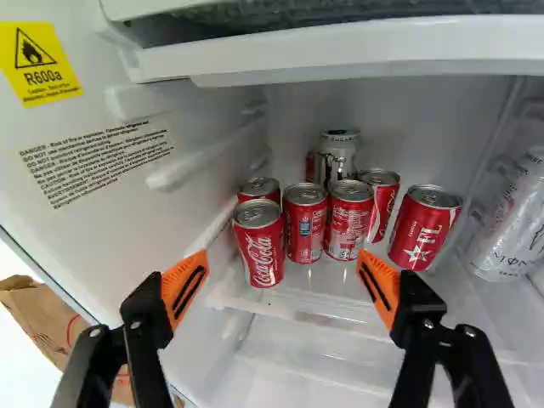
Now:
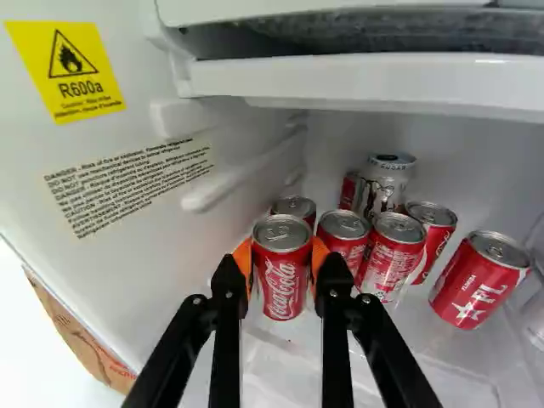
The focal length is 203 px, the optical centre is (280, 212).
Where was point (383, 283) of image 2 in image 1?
[346, 241]
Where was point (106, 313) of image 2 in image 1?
[88, 280]
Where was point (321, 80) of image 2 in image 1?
[247, 55]
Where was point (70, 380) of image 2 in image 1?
hidden
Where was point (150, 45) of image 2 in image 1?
[99, 38]
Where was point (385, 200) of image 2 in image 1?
[340, 170]
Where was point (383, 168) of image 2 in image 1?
[333, 141]
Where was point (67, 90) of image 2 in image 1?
[31, 78]
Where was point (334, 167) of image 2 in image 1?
[296, 149]
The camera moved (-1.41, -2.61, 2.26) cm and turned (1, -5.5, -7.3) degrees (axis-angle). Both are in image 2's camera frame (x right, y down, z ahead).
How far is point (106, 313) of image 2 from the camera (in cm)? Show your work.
Same point in image 1: (88, 280)
Lens distortion: small
Without the rotation = (88, 280) rotated by (-1, 5.5, 7.3) degrees = (115, 256)
Parallax in y = 256 - 313 = -57 px
Pixels from centre = 256 - 212 = 44 px
Depth = (focal length * move down - pixels from centre * move ahead) / parallax = (203 * (-2.61) - 44 * 2.26) / (-57) = (-529.83 - 99.44) / (-57) = -629.27 / (-57) = 11.0 cm
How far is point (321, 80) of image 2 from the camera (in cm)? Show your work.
Same point in image 1: (247, 55)
Lens distortion: small
Without the rotation = (247, 55) rotated by (-1, 5.5, 7.3) degrees = (287, 60)
Parallax in x = 287 - 321 = -34 px
Pixels from centre = 287 - 280 = 7 px
Depth = (focal length * move right - pixels from centre * move ahead) / parallax = (203 * (-1.41) - 7 * 2.26) / (-34) = (-286.23 - 15.82) / (-34) = -302.05 / (-34) = 8.9 cm
